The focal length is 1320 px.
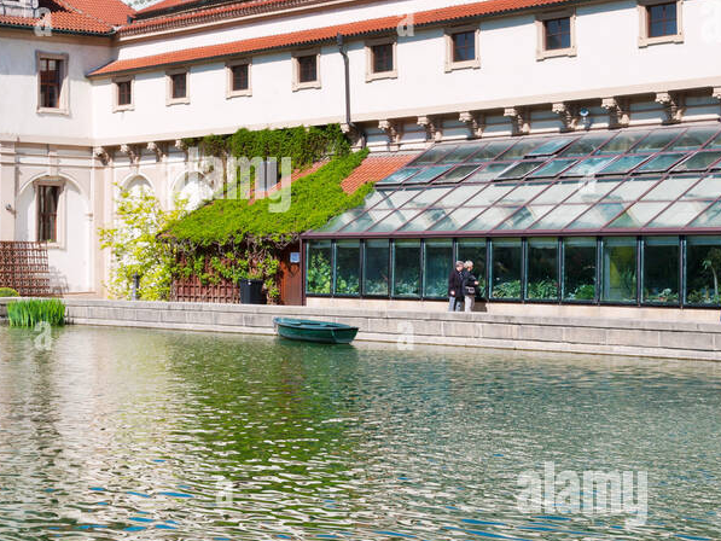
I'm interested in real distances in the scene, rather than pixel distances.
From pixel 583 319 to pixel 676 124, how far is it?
854 centimetres

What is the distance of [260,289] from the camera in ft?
141

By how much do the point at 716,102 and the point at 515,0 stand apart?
753 cm

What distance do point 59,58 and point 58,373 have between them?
31.4 metres

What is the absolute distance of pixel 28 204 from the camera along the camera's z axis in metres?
51.4

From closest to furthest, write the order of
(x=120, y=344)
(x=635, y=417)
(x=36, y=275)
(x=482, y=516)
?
(x=482, y=516) < (x=635, y=417) < (x=120, y=344) < (x=36, y=275)

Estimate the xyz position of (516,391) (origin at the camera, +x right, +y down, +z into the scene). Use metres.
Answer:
(2.45, 1.93, 21.46)

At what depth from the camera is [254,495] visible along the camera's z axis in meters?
12.1

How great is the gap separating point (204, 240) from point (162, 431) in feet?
94.9

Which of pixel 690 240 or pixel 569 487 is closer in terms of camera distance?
pixel 569 487

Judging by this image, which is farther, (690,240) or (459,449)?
(690,240)

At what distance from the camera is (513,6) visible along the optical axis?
40.8 meters

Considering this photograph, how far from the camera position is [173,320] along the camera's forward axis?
127 feet

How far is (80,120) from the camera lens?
53.1m

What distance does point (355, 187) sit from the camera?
139 feet

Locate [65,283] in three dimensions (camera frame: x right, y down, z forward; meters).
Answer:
(-11.79, 0.52, 52.16)

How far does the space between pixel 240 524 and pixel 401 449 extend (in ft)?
14.8

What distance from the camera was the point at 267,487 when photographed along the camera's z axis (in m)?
12.6

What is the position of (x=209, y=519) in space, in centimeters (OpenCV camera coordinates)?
(-126, 208, 1100)

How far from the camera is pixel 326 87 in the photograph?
150ft

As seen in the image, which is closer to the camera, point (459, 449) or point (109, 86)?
point (459, 449)

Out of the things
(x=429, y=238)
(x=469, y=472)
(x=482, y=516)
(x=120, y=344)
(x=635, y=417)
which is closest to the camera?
(x=482, y=516)

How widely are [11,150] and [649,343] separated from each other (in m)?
29.9
